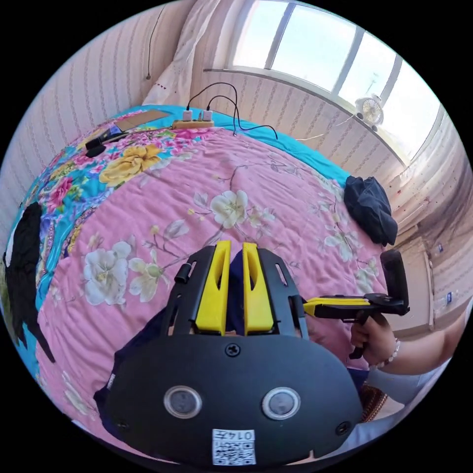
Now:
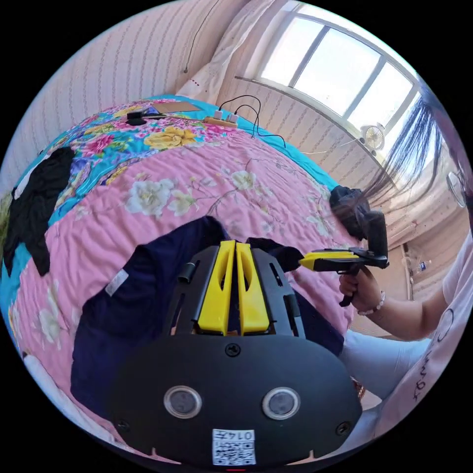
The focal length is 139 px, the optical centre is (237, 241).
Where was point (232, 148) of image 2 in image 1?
[209, 156]
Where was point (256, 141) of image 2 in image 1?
[240, 138]
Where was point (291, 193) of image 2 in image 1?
[300, 207]
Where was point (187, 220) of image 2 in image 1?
[159, 306]
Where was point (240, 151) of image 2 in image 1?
[220, 158]
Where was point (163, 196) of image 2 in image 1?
[121, 274]
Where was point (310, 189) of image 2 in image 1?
[320, 192]
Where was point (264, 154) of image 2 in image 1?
[253, 155]
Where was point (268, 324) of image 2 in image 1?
on the gripper
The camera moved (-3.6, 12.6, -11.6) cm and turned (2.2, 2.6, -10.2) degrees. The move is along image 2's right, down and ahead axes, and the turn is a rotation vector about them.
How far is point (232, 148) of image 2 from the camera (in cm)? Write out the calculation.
In image 1: (209, 156)
Lens distortion: too large to triangulate
Estimated depth ≈ 49.0 cm
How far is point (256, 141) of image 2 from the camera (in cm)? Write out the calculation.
In image 1: (240, 138)
Lens distortion: too large to triangulate
Estimated depth ≈ 59.3 cm
